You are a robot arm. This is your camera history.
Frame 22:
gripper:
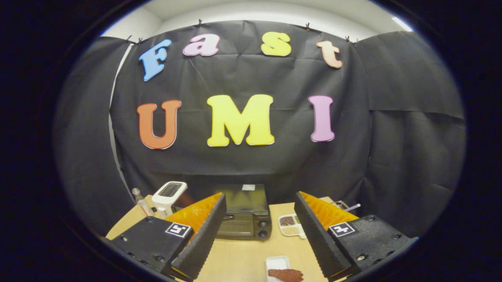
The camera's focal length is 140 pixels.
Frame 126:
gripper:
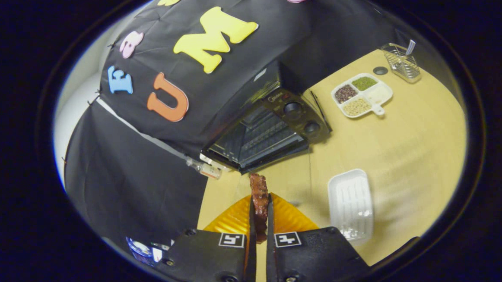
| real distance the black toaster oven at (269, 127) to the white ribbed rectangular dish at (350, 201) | 359 mm. |
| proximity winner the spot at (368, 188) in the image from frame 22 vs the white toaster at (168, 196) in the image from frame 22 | The white toaster at (168, 196) in the image from frame 22. |
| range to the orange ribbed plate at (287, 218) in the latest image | 86 mm. |
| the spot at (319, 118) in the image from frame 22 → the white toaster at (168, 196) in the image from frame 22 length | 853 mm. |
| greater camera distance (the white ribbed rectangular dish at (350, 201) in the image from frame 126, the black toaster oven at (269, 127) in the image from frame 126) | The black toaster oven. |
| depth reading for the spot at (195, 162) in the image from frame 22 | 687 mm. |
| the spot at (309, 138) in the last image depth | 305 mm. |
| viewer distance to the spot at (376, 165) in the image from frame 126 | 174 mm. |
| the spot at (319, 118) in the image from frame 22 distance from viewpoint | 679 mm. |
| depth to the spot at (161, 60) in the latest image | 483 mm. |
